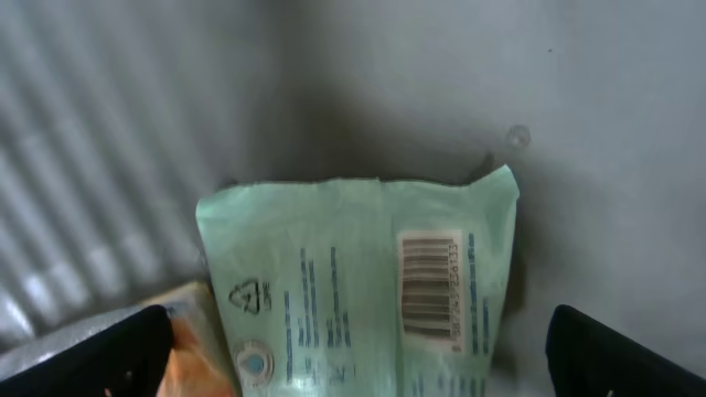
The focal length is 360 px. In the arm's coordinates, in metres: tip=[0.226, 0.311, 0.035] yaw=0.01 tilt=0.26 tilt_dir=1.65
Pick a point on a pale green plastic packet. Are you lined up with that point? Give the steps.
Pale green plastic packet: at (332, 277)
Spot straight below the gripper: (351, 326)
Gap right in the image ≈ -0.005 m
Gap up in the image ≈ 0.015 m
Image right, in the arm's axes = (cos(yaw), sin(yaw)) = (cos(0.01), sin(0.01)) = (1.000, 0.010)
Image up, in the arm's axes = (-sin(yaw), cos(yaw)) = (-0.010, 1.000)
Move = gap right · image right + gap up · image up = -0.005 · (1.000, 0.010) + 0.015 · (-0.010, 1.000) = (-0.005, 0.015) m
Goal = tip + move = (0.226, 0.311) + (-0.005, 0.015) = (0.221, 0.326) m
Length of the move = √((-0.005)² + 0.015²) = 0.016 m
Lined up (within 0.02 m)? 0.016 < 0.02, so yes
